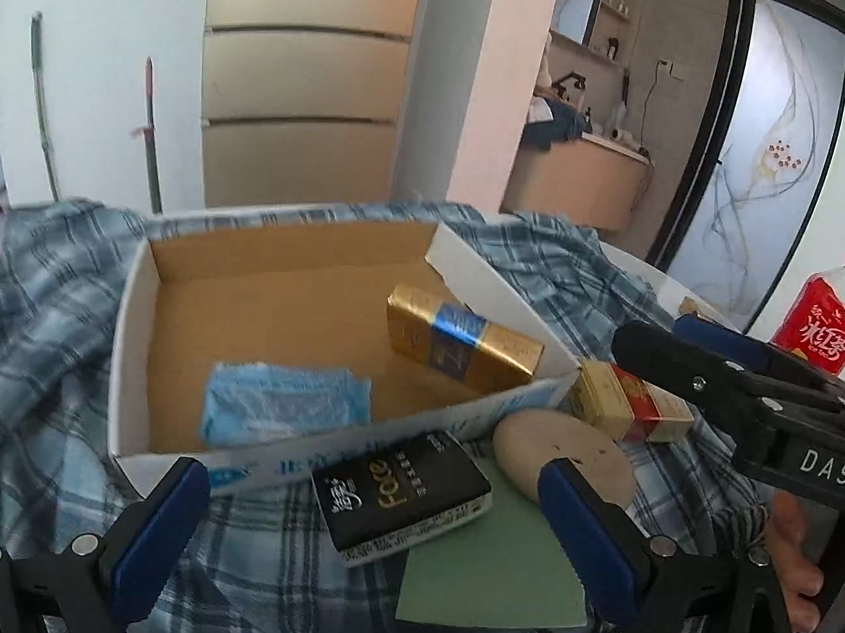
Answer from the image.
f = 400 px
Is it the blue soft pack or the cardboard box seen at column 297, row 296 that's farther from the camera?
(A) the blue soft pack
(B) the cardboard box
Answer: B
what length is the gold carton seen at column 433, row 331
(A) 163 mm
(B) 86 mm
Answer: B
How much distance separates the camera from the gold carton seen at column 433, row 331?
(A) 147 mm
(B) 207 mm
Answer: B
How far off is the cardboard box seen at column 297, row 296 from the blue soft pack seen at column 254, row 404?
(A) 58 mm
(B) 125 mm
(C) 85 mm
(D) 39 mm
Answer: B
